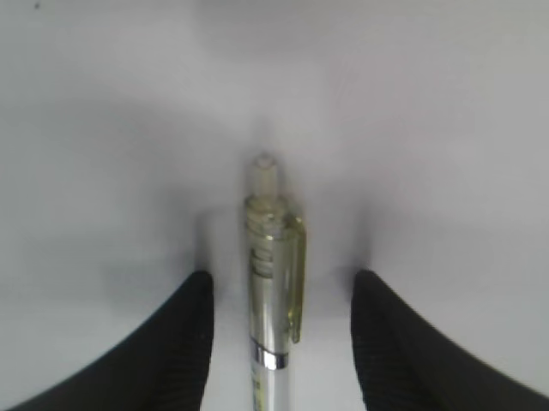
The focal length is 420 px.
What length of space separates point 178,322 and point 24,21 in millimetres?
70

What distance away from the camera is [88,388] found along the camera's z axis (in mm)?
67

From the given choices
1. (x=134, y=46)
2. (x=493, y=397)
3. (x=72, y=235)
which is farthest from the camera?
(x=72, y=235)

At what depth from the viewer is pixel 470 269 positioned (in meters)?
0.12

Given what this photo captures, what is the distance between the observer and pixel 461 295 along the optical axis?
0.12 metres

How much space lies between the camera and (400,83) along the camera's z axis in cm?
9.4

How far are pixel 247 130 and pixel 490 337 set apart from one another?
0.10m

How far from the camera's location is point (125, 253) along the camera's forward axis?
0.371ft

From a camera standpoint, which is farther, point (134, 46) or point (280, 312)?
point (280, 312)

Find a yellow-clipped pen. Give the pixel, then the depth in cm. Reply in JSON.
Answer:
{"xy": [274, 257], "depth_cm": 10.6}

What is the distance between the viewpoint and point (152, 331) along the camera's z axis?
8.6 centimetres

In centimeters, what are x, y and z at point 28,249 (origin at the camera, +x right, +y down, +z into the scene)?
(-6.5, 1.5, 11.2)

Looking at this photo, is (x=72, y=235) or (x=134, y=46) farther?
(x=72, y=235)

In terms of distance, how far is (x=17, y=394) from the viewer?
136 mm

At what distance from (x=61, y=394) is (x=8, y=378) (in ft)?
0.29

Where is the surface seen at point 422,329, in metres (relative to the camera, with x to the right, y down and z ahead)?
(0.030, 0.028, 0.087)

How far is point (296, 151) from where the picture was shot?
3.97 inches

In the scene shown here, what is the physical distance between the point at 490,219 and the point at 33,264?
12.1cm
